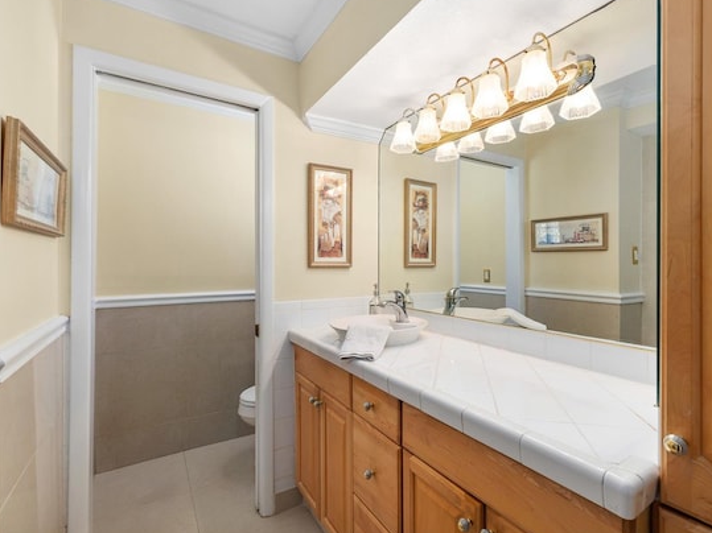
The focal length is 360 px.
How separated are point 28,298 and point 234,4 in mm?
1442

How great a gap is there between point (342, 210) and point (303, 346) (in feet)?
2.55

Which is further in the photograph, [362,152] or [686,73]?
[362,152]

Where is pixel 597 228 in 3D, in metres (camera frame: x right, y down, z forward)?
(0.79, -0.12, 1.12)

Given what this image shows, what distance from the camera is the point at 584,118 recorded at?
3.74 ft

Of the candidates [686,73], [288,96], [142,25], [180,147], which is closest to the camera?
[686,73]

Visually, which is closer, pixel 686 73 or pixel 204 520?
pixel 686 73

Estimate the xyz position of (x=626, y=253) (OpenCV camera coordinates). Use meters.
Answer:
(0.83, -0.04, 1.04)

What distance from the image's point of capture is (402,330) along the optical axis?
4.92ft

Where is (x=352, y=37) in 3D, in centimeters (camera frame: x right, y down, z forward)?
(-1, -93, 143)

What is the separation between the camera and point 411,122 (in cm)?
186

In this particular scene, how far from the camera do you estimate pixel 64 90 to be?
1.48m

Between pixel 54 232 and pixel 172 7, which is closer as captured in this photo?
pixel 54 232

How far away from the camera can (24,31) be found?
3.42 ft

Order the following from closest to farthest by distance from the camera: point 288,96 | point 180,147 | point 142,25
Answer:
point 142,25
point 288,96
point 180,147

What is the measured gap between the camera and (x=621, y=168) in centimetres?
105

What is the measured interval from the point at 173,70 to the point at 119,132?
899 millimetres

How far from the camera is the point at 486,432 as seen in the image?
771 millimetres

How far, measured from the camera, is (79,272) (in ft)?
4.96

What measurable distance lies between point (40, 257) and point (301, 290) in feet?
3.42

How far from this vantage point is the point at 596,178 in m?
1.11

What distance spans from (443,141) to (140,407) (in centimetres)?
238

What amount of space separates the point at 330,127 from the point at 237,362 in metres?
1.73
